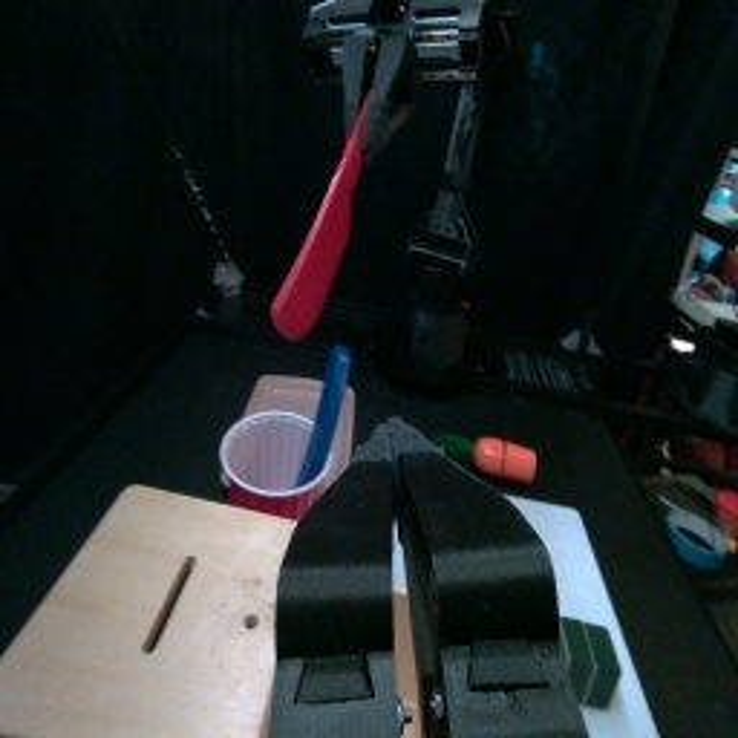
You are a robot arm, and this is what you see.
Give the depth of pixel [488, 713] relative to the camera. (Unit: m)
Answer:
About 0.068 m.
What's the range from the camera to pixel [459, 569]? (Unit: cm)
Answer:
About 7.8 cm.
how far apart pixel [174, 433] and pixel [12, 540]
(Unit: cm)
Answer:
About 19.2 cm.
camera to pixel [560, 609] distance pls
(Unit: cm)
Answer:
About 7.3 cm.
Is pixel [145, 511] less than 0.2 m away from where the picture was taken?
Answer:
No.
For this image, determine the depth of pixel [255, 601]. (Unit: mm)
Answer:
About 255 mm.
